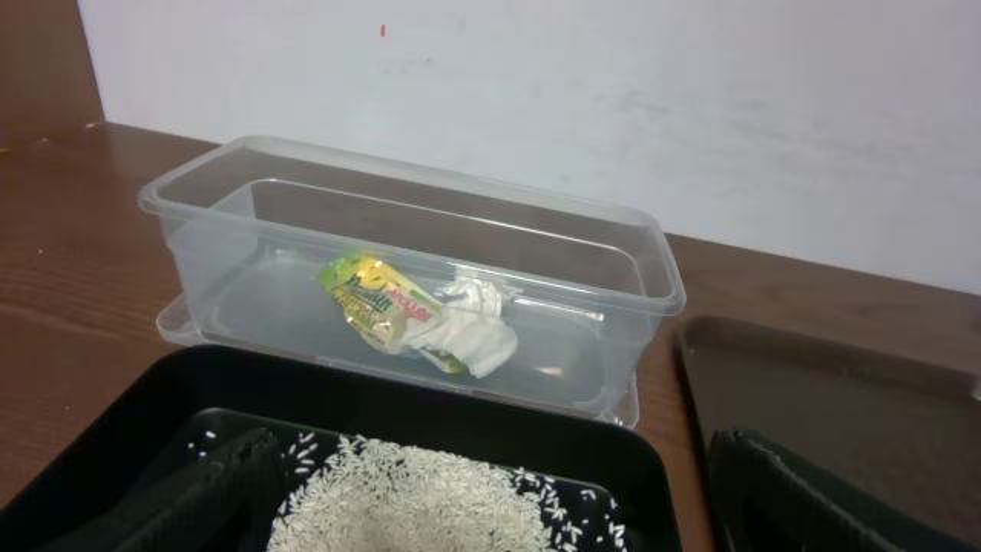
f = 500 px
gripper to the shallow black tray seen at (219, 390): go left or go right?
Left

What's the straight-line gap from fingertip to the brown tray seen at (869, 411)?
Approx. 41.6 cm

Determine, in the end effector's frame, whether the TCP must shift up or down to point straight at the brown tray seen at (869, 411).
Down

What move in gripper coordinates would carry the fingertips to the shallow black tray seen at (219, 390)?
Left by 15.6 cm, down by 11.0 cm, forward by 15.4 cm

